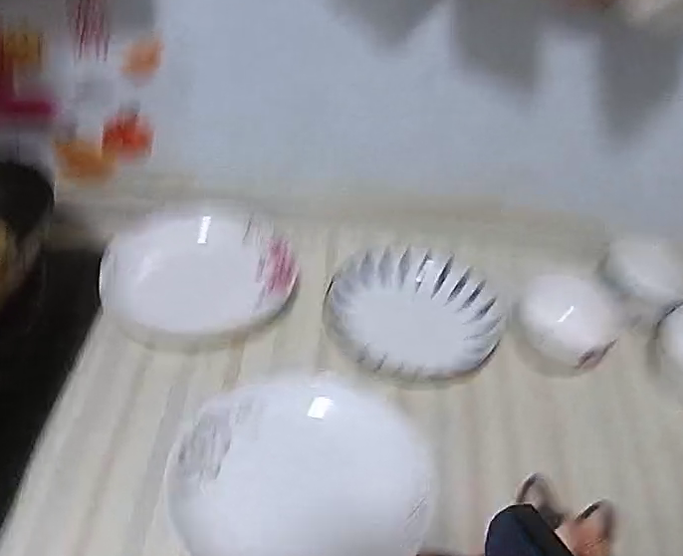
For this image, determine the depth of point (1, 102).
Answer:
roughly 651 millimetres
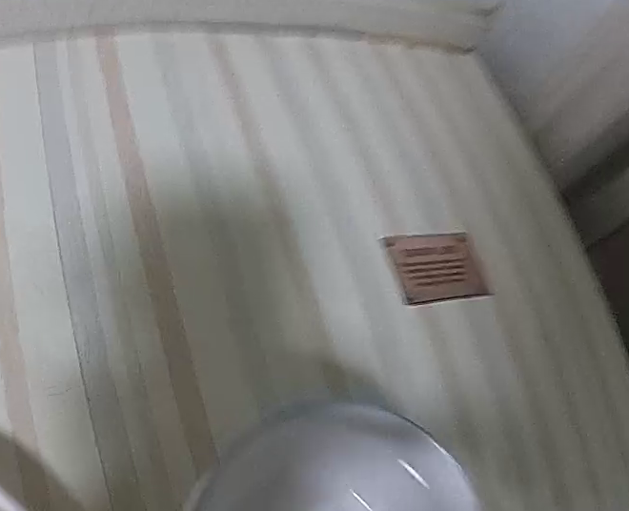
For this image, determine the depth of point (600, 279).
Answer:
roughly 580 millimetres
